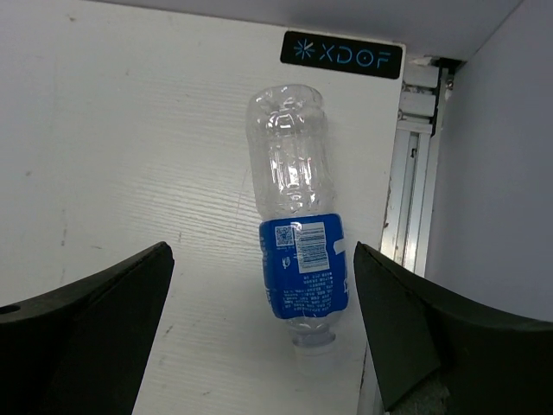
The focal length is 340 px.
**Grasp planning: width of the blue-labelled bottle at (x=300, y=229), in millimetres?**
58 mm

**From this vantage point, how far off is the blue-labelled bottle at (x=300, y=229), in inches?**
9.1 in

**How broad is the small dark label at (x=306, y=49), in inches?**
1.2 in

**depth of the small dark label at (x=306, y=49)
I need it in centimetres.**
31.4 cm

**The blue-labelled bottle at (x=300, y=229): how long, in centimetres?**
23.0 cm

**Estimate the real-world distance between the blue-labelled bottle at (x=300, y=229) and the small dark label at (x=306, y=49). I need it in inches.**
7.2 in

